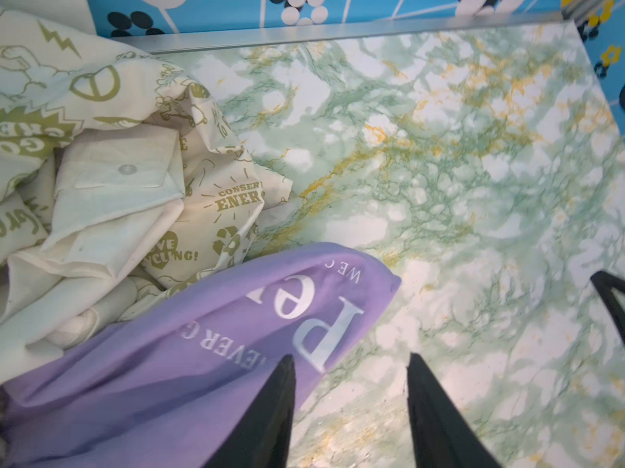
Input: From the camera, how far is the cloth at <202, 344>, in centimetres?
Output: 21.7
Input: how far away is the surface at <384, 149> from the camera in this shot
In centimetres, please.
Output: 33.2
Input: Is the surface at <456, 384> nearer to the camera than the surface at <215, 224>, or the other way round?
Output: surface at <215, 224>
Input: At what distance from the camera does the surface at <588, 275> appear, in centimetres?
Output: 34.8
